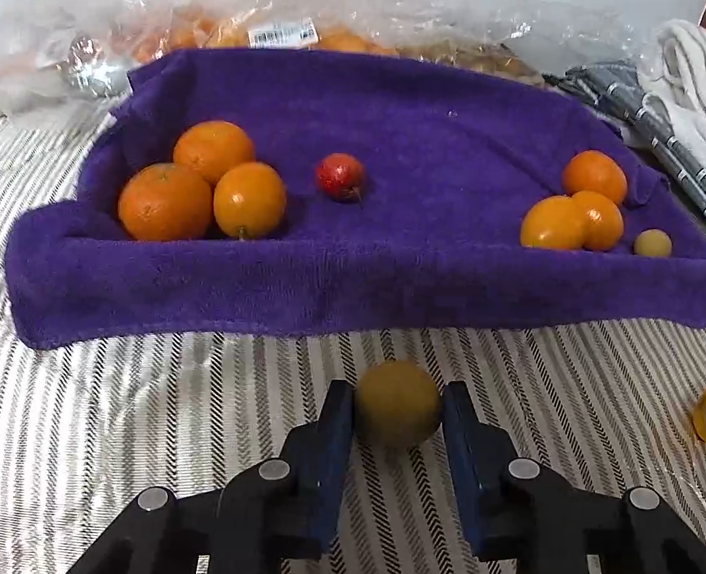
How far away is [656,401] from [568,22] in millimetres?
351

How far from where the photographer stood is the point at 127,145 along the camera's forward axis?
156 mm

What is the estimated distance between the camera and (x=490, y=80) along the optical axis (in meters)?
0.277

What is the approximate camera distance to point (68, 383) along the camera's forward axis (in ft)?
0.394

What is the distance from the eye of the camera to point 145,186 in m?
0.141

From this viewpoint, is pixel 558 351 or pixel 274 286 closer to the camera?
pixel 274 286

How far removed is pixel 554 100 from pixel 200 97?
27.5 centimetres

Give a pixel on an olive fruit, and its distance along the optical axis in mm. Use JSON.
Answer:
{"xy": [396, 413], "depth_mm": 110}

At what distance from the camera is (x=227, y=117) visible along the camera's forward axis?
0.760ft

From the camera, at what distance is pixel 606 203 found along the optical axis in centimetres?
18.5

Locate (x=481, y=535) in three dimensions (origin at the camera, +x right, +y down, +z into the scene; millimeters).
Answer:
(23, 47, 63)

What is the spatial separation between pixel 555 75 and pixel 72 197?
0.470 m

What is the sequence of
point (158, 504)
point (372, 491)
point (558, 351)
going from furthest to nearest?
point (558, 351), point (372, 491), point (158, 504)

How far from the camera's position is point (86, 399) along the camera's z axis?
0.118m

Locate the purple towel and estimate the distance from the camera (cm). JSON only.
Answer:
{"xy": [403, 254], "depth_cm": 13.1}

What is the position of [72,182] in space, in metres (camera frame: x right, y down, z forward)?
(-0.166, -0.060, 0.190)

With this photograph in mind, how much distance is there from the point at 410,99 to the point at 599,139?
0.505 ft

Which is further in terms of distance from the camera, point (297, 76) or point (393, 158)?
point (297, 76)

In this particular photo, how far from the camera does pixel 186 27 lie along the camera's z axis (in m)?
0.274
